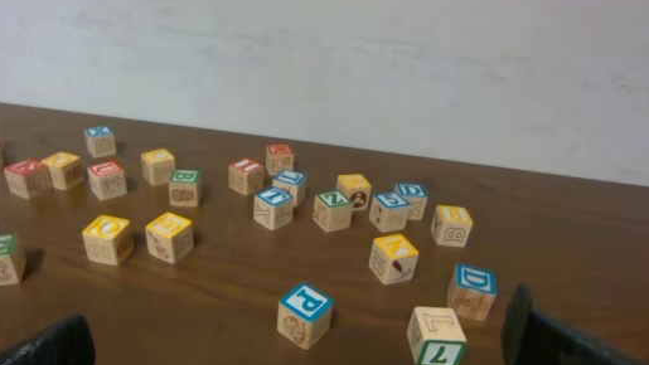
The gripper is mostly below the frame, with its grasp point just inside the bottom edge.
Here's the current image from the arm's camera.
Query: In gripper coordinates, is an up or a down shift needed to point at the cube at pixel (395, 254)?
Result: down
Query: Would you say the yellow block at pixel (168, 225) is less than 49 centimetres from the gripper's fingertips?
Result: yes
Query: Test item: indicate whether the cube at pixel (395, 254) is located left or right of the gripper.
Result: right
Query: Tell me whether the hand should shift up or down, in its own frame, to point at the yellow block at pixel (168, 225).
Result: down
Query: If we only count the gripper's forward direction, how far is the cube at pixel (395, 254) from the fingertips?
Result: 23.1 centimetres
